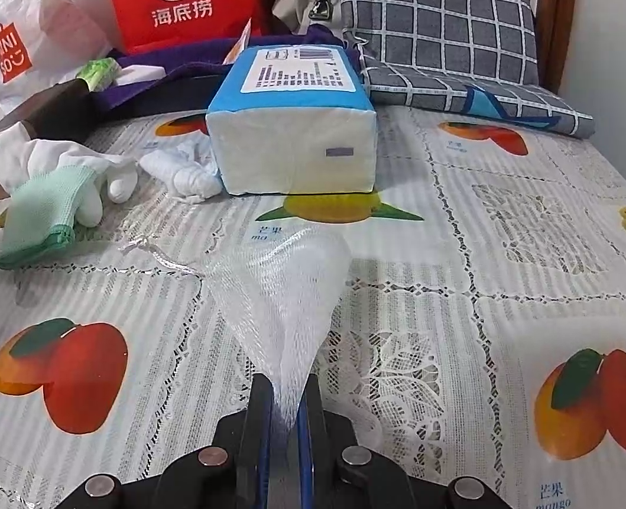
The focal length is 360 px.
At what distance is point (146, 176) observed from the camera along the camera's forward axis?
236 mm

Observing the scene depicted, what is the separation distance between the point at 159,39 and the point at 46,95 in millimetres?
266

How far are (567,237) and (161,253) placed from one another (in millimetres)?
237

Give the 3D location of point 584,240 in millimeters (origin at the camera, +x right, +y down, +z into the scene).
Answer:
(174, -14, 186)

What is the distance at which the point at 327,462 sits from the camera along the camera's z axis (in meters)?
0.069

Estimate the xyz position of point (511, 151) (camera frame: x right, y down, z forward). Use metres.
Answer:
(0.165, -0.089, 0.264)

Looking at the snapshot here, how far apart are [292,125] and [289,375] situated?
0.418 ft

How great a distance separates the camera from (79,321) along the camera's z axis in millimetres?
145

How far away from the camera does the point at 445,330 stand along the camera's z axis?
0.141m

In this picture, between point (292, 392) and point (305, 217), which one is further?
point (305, 217)

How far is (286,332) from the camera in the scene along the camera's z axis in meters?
0.115

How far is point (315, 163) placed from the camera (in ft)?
0.650

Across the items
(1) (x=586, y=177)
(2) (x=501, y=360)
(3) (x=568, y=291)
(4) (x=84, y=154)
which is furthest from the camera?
(1) (x=586, y=177)

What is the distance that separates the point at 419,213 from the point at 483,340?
0.084 m

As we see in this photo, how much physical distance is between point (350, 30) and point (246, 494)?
1.491ft

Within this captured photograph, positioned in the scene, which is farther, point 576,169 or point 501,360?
point 576,169

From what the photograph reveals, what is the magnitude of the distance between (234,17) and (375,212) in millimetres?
425

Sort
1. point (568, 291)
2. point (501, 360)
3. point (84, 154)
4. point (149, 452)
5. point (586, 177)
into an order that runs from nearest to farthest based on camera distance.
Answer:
point (149, 452) → point (501, 360) → point (568, 291) → point (84, 154) → point (586, 177)

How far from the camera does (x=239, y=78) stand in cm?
20.8

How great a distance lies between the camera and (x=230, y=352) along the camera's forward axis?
0.135m

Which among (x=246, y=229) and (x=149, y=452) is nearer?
(x=149, y=452)

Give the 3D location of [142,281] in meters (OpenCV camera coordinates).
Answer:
(-0.083, 0.012, 0.163)

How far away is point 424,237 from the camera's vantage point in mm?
182
